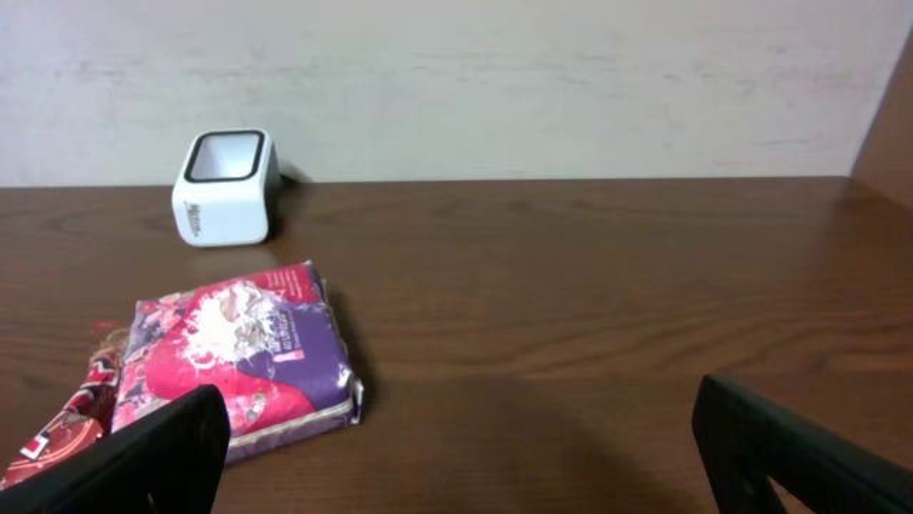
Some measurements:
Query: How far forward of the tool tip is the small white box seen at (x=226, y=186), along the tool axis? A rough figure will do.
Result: 36cm
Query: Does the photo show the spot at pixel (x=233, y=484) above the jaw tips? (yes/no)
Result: no
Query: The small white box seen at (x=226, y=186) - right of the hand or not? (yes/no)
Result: no
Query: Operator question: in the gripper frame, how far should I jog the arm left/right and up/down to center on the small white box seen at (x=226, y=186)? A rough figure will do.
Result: 22cm left, 5cm down
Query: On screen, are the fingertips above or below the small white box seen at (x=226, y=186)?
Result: below
